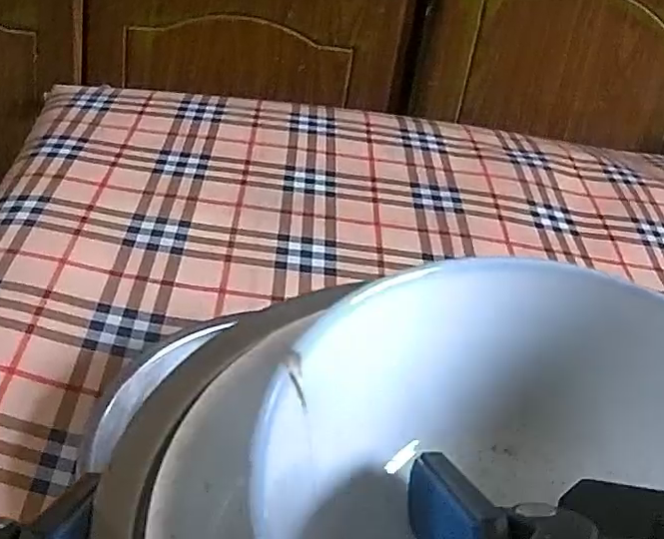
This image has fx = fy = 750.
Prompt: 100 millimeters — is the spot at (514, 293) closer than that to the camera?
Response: No

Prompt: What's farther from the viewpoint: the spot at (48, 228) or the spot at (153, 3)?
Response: The spot at (153, 3)

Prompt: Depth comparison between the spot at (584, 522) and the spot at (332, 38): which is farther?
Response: The spot at (332, 38)

